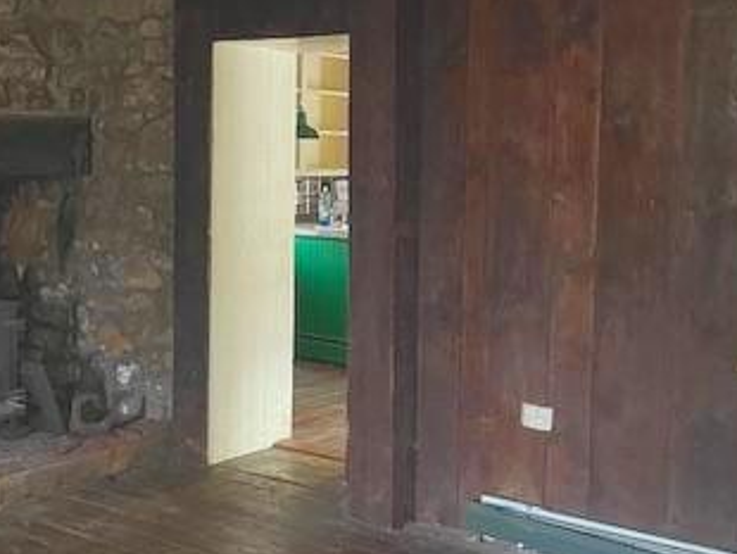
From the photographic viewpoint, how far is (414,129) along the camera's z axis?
12.8 feet

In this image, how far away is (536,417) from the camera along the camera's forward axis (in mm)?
3732

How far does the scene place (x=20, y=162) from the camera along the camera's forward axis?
443 cm

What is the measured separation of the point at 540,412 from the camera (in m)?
3.72

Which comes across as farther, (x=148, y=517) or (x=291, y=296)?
(x=291, y=296)

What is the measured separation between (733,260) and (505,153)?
32.1 inches

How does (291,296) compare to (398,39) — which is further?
(291,296)

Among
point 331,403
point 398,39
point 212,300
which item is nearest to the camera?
point 398,39

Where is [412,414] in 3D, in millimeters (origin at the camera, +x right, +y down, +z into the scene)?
(153, 480, 4040)

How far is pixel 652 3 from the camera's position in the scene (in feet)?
11.0

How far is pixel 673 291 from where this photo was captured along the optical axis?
3.40 meters

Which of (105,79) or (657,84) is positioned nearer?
(657,84)

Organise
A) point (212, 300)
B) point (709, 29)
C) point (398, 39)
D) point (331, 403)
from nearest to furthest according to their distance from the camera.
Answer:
point (709, 29) < point (398, 39) < point (212, 300) < point (331, 403)

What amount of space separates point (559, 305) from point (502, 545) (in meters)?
0.84

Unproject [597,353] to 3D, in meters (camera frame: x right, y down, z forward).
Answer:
(0.71, 0.23, 3.57)

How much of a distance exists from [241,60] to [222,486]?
65.3 inches

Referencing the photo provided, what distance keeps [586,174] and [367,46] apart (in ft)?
2.96

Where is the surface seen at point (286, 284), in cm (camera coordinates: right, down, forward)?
(-35, 3, 493)

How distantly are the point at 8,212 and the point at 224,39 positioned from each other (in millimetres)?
1215

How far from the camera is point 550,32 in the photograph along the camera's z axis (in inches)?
140

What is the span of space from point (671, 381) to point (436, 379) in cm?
86

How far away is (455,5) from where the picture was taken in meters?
3.78

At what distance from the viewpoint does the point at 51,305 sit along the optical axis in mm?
4759
